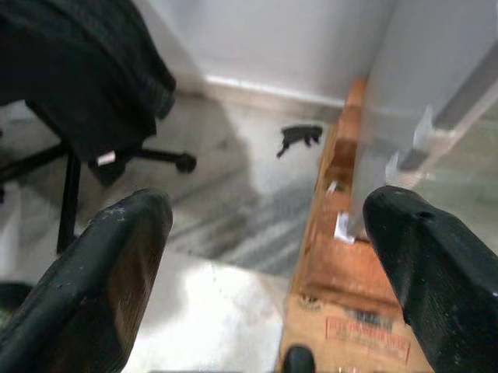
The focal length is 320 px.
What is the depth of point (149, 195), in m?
0.089
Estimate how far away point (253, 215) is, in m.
0.824
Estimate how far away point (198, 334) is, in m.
0.702
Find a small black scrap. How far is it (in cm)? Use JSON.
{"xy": [294, 134], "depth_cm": 91.2}
